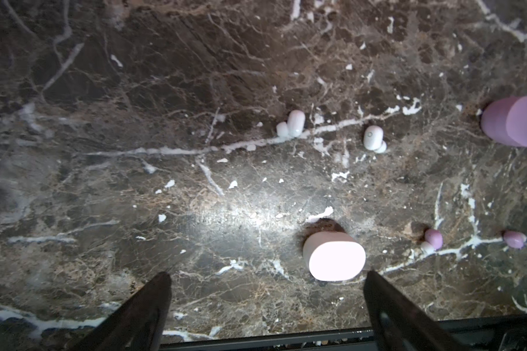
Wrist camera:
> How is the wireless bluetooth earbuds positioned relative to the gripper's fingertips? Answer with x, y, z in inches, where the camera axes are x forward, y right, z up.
3.5, 4.0, 3.1
